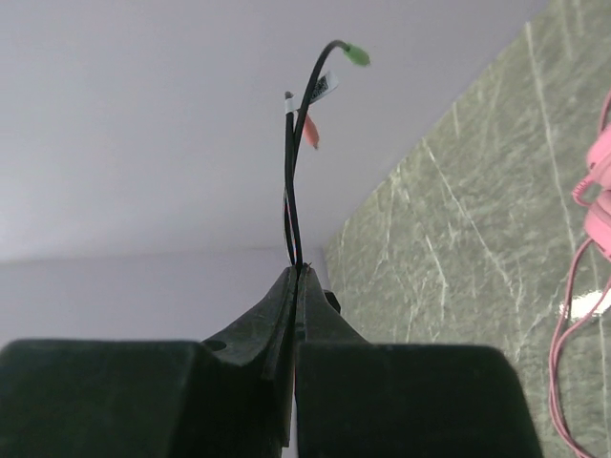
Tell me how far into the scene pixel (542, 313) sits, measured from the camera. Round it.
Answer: 48 centimeters
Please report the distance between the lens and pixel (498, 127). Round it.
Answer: 54 centimeters
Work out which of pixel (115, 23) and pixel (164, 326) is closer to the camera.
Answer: pixel (115, 23)
